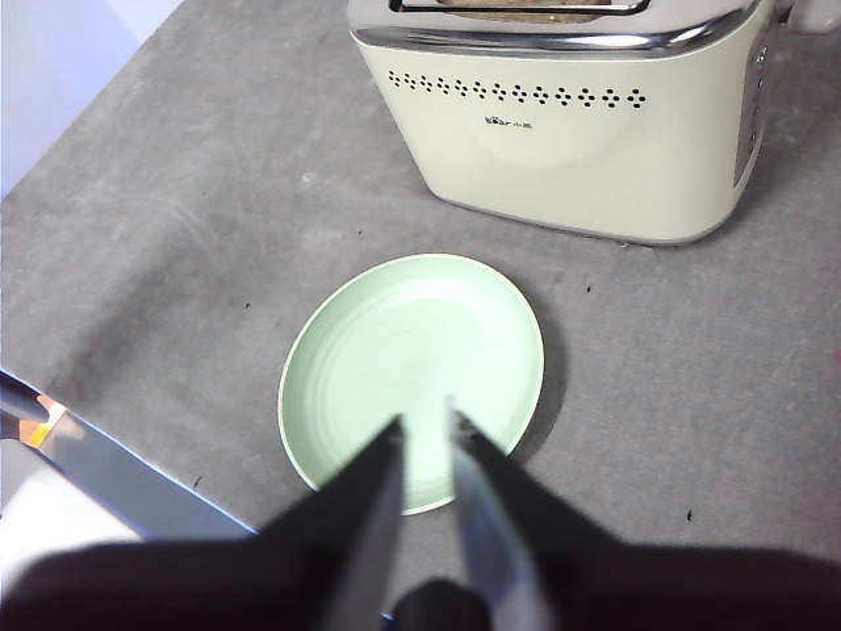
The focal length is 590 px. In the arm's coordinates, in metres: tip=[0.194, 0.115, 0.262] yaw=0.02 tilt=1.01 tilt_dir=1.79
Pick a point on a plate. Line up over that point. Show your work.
Plate: at (411, 373)
Going straight down, the gripper lands at: (559, 609)
Error right in the image ≈ -0.087 m
Error up in the image ≈ 0.156 m
Image right, in the arm's axes = (cos(yaw), sin(yaw)) = (cos(0.02), sin(0.02)) = (1.000, 0.020)
Image up, in the arm's axes = (-sin(yaw), cos(yaw)) = (-0.020, 1.000)
Move = error right × image right + error up × image up = -0.087 × (1.000, 0.020) + 0.156 × (-0.020, 1.000) = (-0.090, 0.154) m
New position = tip + move = (0.194, 0.115) + (-0.090, 0.154) = (0.104, 0.269) m
Distance to move = √((-0.090)² + 0.154²) = 0.178 m
Lined up already (within 0.02 m)? 0.178 ≥ 0.02, so no
